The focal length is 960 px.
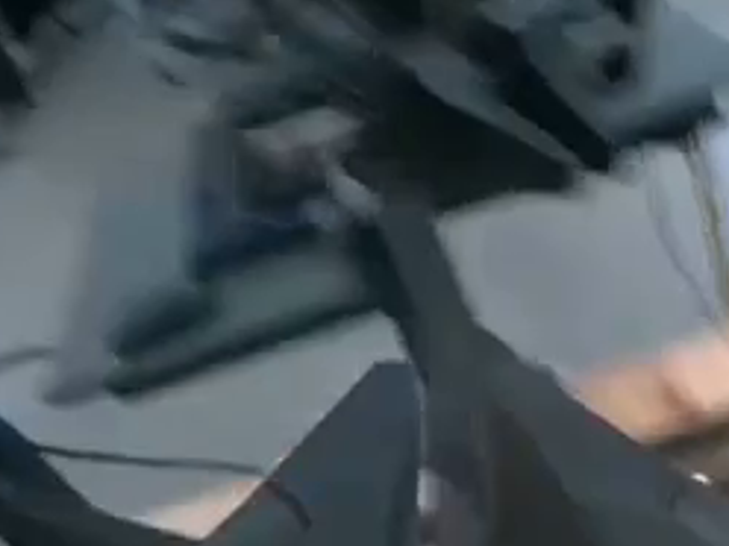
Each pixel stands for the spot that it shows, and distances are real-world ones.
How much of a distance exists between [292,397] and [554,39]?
1.972 m

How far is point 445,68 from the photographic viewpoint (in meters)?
0.336

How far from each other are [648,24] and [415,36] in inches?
4.37

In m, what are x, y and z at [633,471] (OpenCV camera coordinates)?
(0.022, 0.016, 0.078)

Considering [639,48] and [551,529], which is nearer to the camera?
[551,529]

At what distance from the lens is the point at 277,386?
7.668 feet

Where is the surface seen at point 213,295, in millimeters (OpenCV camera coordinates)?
(-161, 23, 1017)

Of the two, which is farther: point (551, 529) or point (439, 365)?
point (439, 365)

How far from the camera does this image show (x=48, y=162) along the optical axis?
4345 millimetres

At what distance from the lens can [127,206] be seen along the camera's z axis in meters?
1.246

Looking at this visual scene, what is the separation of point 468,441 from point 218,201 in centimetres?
59.7

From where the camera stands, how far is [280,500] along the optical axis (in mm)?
72

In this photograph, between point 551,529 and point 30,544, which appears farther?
point 30,544

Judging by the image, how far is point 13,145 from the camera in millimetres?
4732

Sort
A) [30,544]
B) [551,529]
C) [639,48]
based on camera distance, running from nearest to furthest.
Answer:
[551,529]
[639,48]
[30,544]

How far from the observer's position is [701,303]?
218.1 centimetres

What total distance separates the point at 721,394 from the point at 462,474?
0.784 ft

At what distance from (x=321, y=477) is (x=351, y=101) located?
0.282 metres

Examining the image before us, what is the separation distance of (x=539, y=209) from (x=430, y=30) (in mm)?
2462

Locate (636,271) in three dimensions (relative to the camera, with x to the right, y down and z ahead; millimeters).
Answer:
(675, -5, 2367)

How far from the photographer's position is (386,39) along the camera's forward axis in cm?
34.3

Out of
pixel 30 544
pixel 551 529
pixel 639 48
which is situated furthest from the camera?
pixel 30 544

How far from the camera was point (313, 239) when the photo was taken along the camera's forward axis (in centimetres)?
104.4
